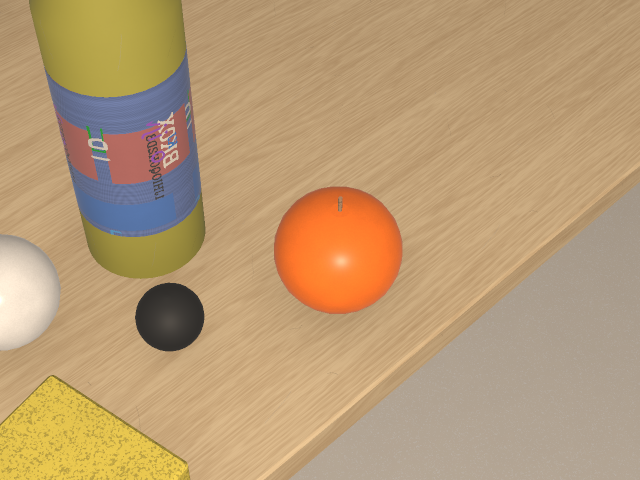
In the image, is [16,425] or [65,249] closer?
[16,425]

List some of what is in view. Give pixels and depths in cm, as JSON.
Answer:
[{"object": "ball", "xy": [169, 317], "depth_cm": 57.3}]

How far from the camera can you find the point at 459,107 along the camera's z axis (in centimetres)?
74.3

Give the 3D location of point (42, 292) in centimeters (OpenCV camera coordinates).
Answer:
(-15.5, 2.9, 56.8)

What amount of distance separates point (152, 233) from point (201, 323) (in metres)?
0.063

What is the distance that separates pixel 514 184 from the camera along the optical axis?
0.693 meters

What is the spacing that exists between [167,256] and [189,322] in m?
0.064

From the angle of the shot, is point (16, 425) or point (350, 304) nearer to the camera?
point (16, 425)

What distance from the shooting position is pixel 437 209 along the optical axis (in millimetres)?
677

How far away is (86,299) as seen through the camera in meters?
0.625

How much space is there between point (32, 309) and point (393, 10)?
40.0cm

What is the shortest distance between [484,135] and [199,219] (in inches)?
8.65

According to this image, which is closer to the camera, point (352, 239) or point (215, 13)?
point (352, 239)

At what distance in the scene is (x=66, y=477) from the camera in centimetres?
52.1

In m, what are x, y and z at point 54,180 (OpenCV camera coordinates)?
(-0.179, -0.040, 0.689)

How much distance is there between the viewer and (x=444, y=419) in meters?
1.542

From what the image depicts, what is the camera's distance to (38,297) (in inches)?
22.28

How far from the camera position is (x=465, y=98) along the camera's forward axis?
749 millimetres
